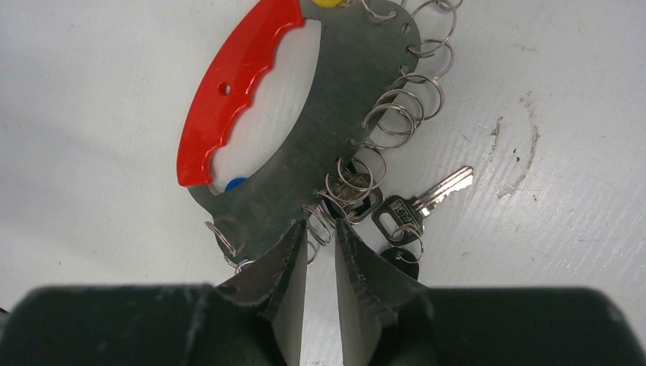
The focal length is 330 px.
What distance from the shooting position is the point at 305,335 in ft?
0.62

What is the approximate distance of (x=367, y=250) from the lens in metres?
0.10

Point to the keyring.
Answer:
[336, 100]

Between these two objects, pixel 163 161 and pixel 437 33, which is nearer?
pixel 437 33

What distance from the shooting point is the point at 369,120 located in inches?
6.14

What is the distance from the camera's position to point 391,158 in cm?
16.0

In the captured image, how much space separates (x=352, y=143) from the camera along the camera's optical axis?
16.1 cm

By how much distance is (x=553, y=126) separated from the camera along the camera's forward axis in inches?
5.53

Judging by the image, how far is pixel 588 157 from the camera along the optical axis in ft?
0.46

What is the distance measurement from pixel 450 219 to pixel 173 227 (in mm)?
157

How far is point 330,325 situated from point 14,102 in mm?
245

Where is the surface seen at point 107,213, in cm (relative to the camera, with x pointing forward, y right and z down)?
(20.8, -13.8, 1.7)

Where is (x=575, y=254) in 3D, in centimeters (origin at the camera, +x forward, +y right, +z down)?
(14.7, 11.4, 3.1)

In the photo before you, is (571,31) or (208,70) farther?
(208,70)

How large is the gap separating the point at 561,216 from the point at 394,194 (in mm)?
74

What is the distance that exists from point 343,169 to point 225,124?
6.7 centimetres

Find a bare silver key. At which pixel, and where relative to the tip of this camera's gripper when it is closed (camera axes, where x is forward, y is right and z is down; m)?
(426, 200), offset (0.009, 0.051, -0.011)

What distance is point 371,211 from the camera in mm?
165
